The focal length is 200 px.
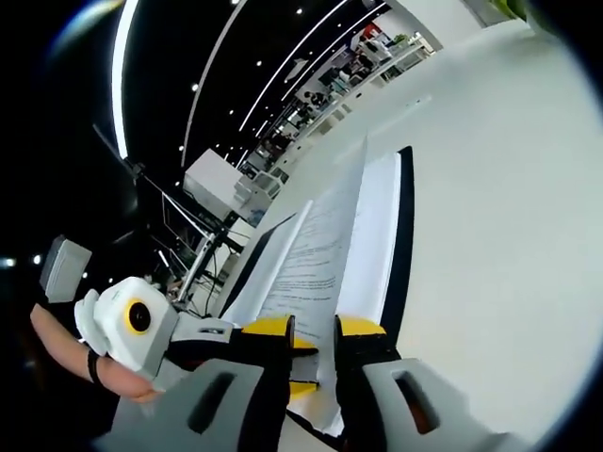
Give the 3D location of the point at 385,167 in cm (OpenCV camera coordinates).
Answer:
(9.9, -8.2, 23.8)

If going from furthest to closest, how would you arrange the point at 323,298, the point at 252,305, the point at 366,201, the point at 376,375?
the point at 252,305 > the point at 366,201 > the point at 323,298 > the point at 376,375

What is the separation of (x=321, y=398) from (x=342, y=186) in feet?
0.896

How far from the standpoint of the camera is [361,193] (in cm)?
24.4

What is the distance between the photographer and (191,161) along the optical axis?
417.5cm

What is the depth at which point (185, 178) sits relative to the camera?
4056mm

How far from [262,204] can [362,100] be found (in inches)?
109.66

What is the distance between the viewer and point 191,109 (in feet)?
8.624

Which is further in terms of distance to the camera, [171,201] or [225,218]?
[225,218]

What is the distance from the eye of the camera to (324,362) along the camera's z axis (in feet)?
0.388

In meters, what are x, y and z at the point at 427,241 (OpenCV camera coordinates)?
(0.087, 0.009, 0.130)

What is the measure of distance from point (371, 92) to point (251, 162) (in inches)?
154.62

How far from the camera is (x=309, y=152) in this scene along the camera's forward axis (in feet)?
3.352

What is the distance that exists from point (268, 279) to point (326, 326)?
18.4 cm

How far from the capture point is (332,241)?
0.737 ft

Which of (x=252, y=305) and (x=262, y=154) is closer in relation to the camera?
(x=252, y=305)

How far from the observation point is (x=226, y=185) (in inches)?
170.13

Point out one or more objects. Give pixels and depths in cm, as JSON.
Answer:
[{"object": "raised page", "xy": [344, 217], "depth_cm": 23.8}]
